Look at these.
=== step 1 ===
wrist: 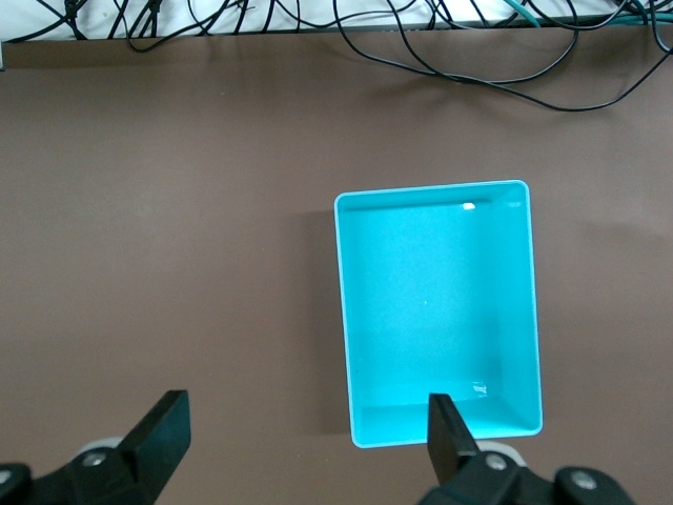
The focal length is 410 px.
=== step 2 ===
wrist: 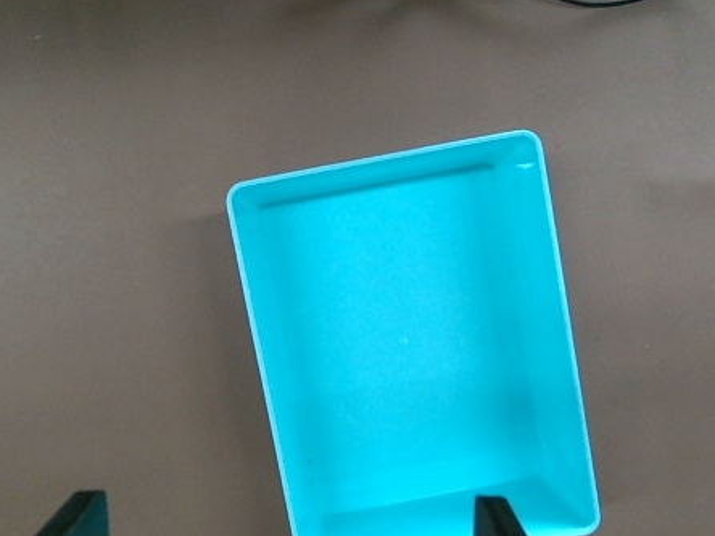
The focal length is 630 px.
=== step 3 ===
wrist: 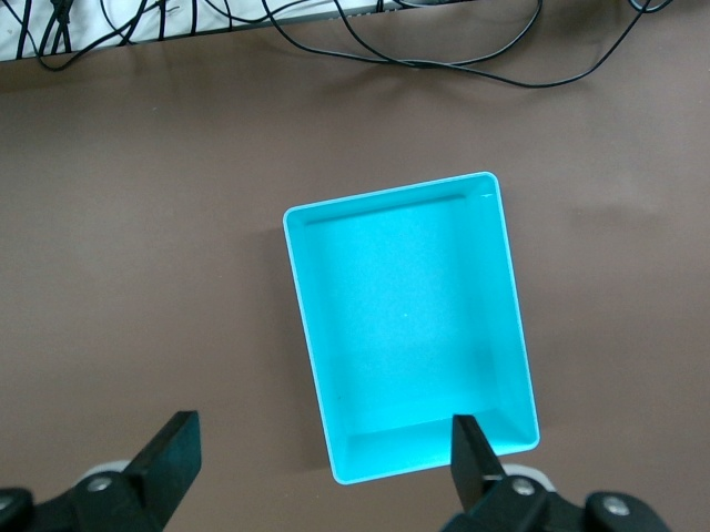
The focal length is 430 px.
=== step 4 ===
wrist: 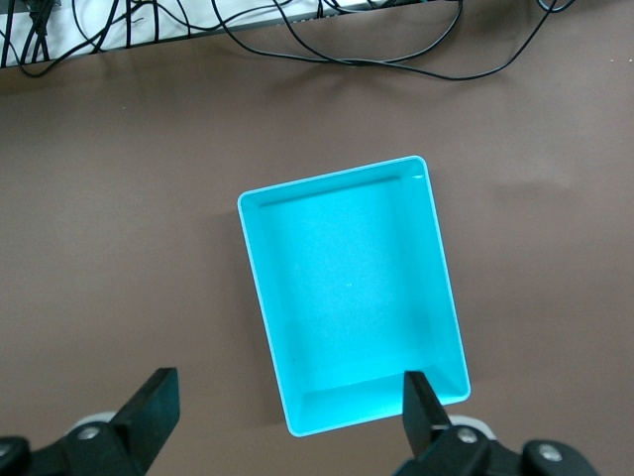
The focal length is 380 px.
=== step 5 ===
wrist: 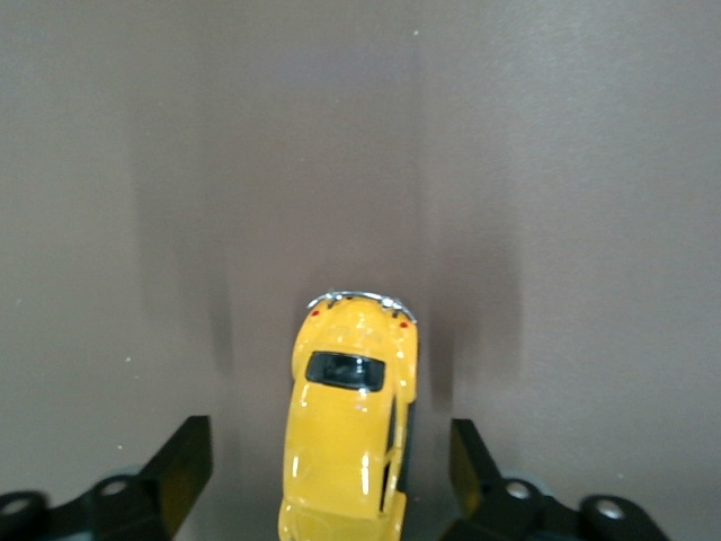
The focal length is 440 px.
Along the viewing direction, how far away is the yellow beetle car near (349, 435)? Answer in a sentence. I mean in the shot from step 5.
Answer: The yellow beetle car near (349, 435) has a depth from the camera of 14.5 cm.
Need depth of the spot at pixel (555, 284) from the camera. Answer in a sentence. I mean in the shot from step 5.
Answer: The spot at pixel (555, 284) is at a depth of 15.6 cm.
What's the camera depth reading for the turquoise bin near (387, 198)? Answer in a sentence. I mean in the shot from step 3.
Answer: Relative to the camera, the turquoise bin near (387, 198) sits at a depth of 51.0 cm.
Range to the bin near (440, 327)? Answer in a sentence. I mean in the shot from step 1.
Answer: The bin near (440, 327) lies at roughly 60.4 cm from the camera.
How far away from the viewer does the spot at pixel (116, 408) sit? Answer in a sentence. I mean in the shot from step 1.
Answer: By my estimate, the spot at pixel (116, 408) is 61.0 cm from the camera.
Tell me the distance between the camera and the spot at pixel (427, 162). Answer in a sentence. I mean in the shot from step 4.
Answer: The depth at the spot at pixel (427, 162) is 58.1 cm.
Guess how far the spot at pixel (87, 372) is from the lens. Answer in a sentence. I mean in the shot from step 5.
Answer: The spot at pixel (87, 372) is at a depth of 19.5 cm.
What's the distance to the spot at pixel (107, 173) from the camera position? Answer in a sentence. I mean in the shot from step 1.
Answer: The distance between the lens and the spot at pixel (107, 173) is 60.7 cm.
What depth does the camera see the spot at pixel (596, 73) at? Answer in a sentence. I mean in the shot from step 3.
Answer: The spot at pixel (596, 73) appears at a camera distance of 57.0 cm.
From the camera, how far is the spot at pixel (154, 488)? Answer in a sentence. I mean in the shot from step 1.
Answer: The spot at pixel (154, 488) has a depth from the camera of 12.1 cm.
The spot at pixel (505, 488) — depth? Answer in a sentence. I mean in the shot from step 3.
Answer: The depth at the spot at pixel (505, 488) is 10.4 cm.
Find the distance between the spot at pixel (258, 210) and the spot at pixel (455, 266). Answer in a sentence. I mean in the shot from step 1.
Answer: The vector from the spot at pixel (258, 210) to the spot at pixel (455, 266) has a length of 30.5 cm.
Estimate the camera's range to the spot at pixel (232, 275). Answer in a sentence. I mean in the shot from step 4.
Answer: The camera is separated from the spot at pixel (232, 275) by 58.2 cm.
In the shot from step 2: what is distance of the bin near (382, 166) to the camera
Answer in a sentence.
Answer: The bin near (382, 166) appears at a camera distance of 49.4 cm.
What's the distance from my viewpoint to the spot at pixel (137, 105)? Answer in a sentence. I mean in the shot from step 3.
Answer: Relative to the camera, the spot at pixel (137, 105) sits at a depth of 56.6 cm.
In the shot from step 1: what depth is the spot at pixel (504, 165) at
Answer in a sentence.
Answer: In camera coordinates, the spot at pixel (504, 165) has a depth of 60.2 cm.
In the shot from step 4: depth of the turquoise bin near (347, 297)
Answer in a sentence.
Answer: In camera coordinates, the turquoise bin near (347, 297) has a depth of 58.4 cm.
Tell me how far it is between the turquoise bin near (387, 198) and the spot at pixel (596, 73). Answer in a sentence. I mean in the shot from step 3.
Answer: In the real scene, the turquoise bin near (387, 198) and the spot at pixel (596, 73) are separated by 34.1 cm, point to point.
